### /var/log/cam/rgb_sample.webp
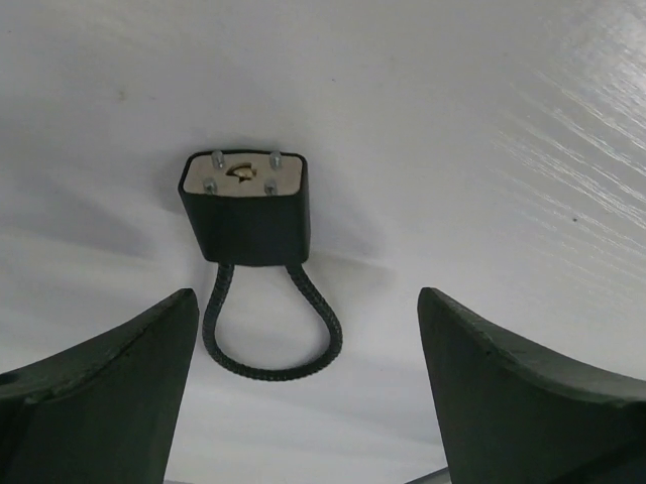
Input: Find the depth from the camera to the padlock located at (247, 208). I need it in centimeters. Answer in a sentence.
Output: The distance between the lens and the padlock located at (247, 208) is 11.4 centimetres.
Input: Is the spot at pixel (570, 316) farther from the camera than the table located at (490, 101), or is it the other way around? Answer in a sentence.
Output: Of the spot at pixel (570, 316) and the table located at (490, 101), the more distant from the viewpoint is the spot at pixel (570, 316).
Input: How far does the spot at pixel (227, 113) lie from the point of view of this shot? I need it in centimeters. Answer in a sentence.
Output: From the lens, the spot at pixel (227, 113) is about 11.6 centimetres away.
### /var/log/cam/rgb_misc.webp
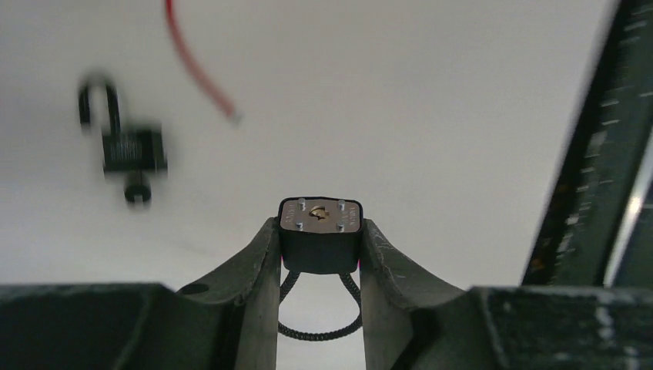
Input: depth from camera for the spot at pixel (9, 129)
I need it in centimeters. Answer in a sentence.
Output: The estimated depth of the spot at pixel (9, 129) from the camera is 33.4 centimetres.
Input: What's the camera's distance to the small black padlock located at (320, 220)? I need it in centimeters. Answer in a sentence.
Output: Relative to the camera, the small black padlock located at (320, 220) sits at a depth of 12.9 centimetres.
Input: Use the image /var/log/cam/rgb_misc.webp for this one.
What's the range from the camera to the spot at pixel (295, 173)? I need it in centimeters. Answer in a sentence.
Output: The z-distance from the camera to the spot at pixel (295, 173) is 32.5 centimetres.
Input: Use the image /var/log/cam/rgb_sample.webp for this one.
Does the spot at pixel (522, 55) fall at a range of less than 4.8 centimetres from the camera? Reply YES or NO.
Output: NO
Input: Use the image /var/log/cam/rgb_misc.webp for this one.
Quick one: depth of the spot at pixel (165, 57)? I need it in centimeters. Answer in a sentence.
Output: The z-distance from the camera to the spot at pixel (165, 57) is 31.6 centimetres.
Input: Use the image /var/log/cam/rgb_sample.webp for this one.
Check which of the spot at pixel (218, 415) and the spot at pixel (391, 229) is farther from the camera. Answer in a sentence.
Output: Ranking the spot at pixel (218, 415) and the spot at pixel (391, 229) by depth, the farther comes out as the spot at pixel (218, 415).
